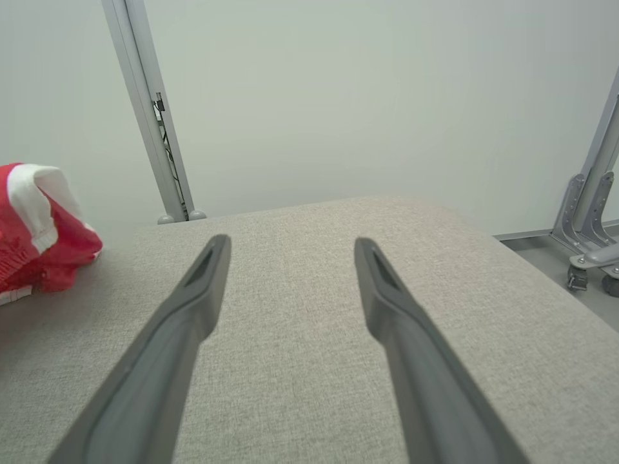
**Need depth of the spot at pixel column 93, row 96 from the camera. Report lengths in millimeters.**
562 mm

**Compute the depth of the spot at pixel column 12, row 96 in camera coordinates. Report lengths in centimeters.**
53.5 cm

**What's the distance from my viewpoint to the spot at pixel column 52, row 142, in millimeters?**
586 mm

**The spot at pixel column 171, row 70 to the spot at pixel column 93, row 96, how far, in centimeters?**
15.7 cm

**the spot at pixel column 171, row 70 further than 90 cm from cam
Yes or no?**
No

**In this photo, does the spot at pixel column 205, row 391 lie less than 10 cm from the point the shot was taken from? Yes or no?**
No

